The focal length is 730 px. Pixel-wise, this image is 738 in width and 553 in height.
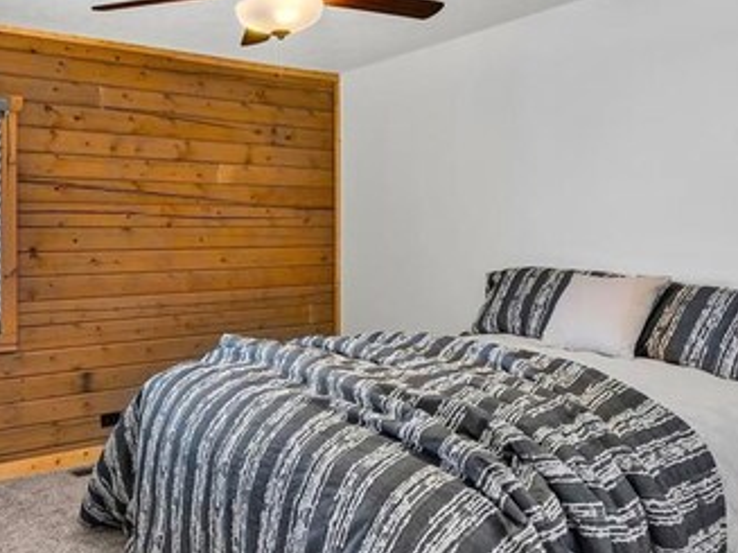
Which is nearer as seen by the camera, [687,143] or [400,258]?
[687,143]

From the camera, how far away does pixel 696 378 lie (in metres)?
3.04

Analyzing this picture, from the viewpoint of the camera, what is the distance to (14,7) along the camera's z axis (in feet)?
10.9

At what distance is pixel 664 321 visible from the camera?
3.36 m

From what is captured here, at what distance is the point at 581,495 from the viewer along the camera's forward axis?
196 centimetres

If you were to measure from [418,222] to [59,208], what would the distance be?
220 cm

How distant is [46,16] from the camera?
351 centimetres

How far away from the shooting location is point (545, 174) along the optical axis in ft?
13.3

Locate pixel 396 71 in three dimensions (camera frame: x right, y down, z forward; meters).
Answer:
(0.16, -1.35, 4.81)

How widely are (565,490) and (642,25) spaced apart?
2525mm

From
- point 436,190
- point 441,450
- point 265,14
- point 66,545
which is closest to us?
point 441,450

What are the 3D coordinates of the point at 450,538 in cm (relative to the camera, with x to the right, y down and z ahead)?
(17, 57, 170)

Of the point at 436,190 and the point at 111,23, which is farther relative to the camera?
the point at 436,190

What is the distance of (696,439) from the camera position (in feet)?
8.07

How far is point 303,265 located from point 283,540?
3.26m

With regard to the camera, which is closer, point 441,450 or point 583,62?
point 441,450

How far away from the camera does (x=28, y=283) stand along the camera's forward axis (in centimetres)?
380

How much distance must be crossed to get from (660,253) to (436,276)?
1.37m

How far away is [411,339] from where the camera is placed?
3035 millimetres

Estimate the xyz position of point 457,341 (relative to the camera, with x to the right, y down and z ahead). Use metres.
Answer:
(0.33, 0.25, 2.98)

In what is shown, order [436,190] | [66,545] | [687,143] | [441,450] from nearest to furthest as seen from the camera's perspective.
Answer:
[441,450] < [66,545] < [687,143] < [436,190]

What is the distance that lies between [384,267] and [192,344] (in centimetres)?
137

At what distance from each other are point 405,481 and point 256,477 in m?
0.50
